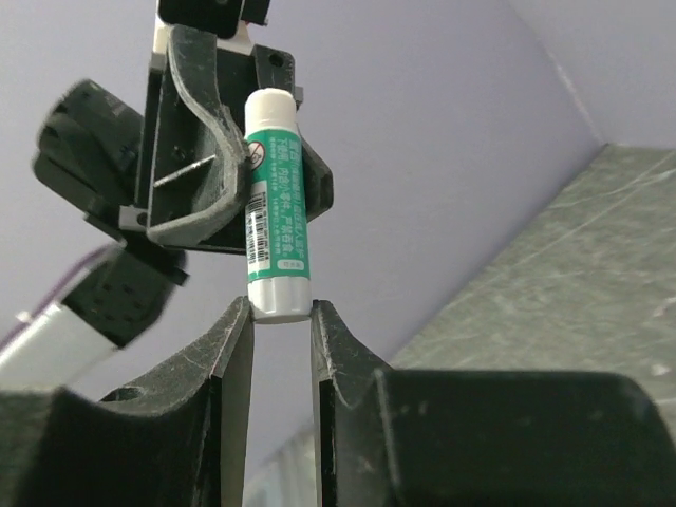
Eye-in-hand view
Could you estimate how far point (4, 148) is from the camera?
About 24.4 in.
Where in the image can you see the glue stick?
(278, 201)
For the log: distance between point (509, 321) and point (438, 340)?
Looks like 4.6 in.
